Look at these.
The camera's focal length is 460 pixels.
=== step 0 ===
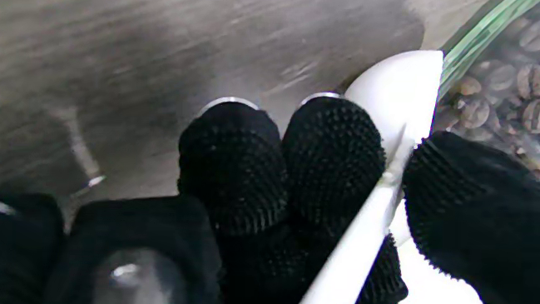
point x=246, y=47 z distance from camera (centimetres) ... 8.5
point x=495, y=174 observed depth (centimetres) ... 7.5
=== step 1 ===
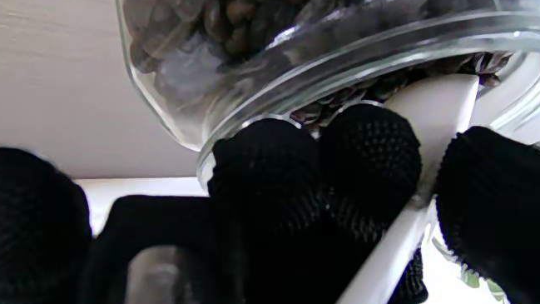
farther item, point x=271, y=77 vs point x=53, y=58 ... point x=53, y=58
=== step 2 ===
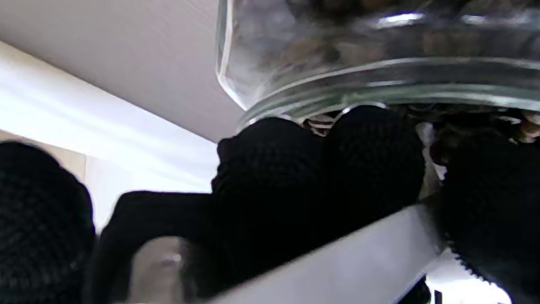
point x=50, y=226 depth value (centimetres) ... 6.3
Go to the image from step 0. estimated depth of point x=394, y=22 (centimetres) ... 11.7
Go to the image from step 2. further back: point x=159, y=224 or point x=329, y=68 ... point x=329, y=68
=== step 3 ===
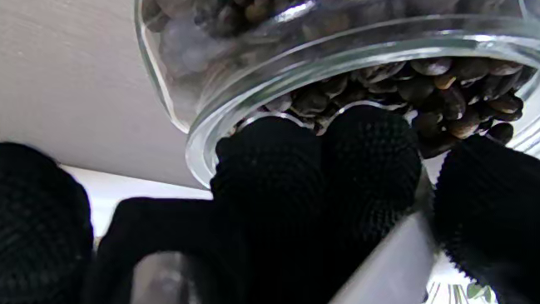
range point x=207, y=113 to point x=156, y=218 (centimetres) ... 4.5
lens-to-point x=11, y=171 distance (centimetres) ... 6.0
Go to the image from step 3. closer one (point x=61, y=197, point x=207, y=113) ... point x=61, y=197
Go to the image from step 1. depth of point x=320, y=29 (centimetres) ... 9.1
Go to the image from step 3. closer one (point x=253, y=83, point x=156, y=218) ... point x=156, y=218
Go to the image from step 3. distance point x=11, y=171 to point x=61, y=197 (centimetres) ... 0.8
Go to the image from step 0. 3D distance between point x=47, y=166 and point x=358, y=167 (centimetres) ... 5.3
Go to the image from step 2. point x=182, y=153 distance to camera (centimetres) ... 47.6
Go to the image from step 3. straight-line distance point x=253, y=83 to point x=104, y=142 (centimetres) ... 31.3
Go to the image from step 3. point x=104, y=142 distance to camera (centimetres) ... 37.8
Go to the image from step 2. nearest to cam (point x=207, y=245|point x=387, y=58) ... point x=207, y=245
